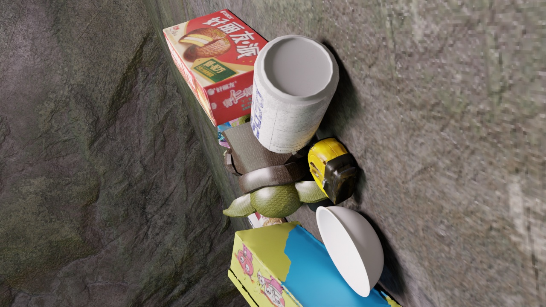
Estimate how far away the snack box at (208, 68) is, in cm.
56.0
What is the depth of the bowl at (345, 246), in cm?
45.0
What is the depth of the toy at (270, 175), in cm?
52.4
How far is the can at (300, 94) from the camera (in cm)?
41.0
